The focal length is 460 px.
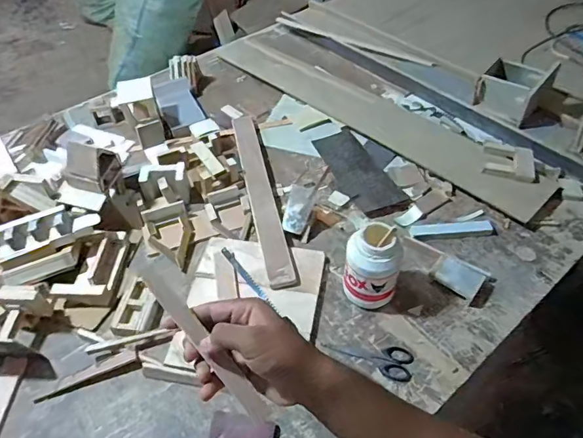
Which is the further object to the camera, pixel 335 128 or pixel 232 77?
pixel 232 77

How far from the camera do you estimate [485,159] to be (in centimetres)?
104.4

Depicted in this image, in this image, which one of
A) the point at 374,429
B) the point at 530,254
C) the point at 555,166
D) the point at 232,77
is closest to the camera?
the point at 374,429

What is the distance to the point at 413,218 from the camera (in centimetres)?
98.3

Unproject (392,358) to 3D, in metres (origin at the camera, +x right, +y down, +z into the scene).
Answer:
(0.173, 0.239, 0.779)

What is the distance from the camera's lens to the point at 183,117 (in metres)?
1.222

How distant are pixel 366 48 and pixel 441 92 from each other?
30.4 cm

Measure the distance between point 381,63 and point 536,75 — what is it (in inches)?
17.27

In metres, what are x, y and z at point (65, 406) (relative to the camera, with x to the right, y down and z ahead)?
(-0.371, 0.307, 0.748)

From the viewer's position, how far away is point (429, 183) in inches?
40.96

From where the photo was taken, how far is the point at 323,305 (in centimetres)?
85.9

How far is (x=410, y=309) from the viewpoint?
33.33 inches

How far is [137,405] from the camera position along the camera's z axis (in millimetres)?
744

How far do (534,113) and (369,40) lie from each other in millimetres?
549

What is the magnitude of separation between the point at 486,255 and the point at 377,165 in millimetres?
337

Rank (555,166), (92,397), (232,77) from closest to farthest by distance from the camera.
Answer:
(92,397)
(555,166)
(232,77)

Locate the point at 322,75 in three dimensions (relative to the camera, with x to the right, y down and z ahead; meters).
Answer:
(0.094, -0.436, 1.381)

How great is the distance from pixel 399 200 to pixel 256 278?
37.0cm

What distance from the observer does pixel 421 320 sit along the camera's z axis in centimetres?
82.6

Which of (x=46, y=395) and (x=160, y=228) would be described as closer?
(x=46, y=395)

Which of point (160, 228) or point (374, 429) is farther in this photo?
point (160, 228)

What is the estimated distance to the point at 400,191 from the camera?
40.89 inches

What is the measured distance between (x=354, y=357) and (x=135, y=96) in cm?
82.1
